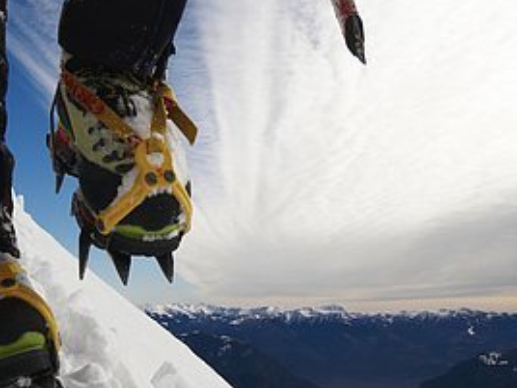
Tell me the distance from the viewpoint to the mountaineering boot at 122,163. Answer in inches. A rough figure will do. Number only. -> 28
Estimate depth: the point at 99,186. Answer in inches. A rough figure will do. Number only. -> 29
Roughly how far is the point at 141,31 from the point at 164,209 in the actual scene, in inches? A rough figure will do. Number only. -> 7
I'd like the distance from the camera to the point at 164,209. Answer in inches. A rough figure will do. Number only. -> 28
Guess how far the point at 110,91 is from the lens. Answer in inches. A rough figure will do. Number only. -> 30
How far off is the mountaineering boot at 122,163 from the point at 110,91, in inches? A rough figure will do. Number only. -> 3
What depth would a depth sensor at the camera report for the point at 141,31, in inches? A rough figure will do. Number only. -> 30
